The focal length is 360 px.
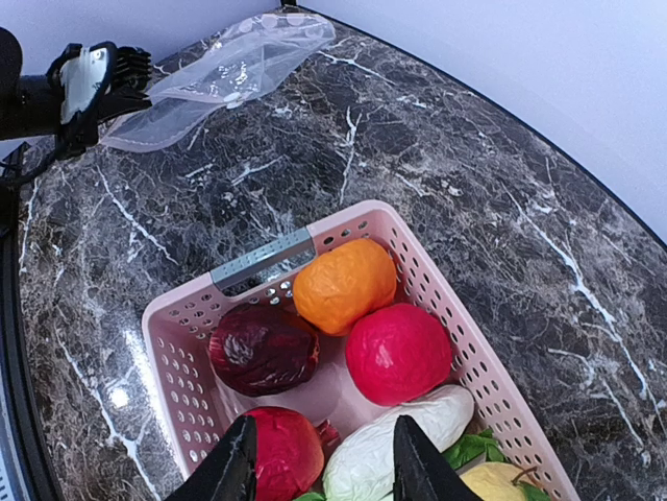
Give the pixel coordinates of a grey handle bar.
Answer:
(263, 261)

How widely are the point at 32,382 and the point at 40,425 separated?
0.06 meters

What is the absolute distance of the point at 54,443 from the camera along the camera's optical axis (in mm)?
267

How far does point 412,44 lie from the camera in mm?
542

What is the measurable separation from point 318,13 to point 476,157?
0.56m

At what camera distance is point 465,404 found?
223mm

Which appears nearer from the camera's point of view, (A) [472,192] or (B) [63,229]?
(A) [472,192]

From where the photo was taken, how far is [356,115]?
0.45m

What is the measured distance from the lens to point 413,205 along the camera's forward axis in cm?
36.6

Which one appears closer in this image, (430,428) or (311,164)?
(430,428)

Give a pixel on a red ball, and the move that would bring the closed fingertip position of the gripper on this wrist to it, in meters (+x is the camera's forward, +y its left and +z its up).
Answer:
(399, 353), offset (0.124, -0.048, -0.013)

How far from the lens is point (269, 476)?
0.630ft

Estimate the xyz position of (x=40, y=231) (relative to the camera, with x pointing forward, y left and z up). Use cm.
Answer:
(42.8, 43.6, 3.1)

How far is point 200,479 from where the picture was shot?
0.06 metres

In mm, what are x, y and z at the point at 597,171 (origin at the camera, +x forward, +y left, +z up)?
(372, -365, 106)

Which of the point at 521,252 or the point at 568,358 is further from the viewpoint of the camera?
the point at 521,252

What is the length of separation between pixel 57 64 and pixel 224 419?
13.75 inches

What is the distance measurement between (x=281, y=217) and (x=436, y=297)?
0.643ft

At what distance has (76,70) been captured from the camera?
0.22 meters
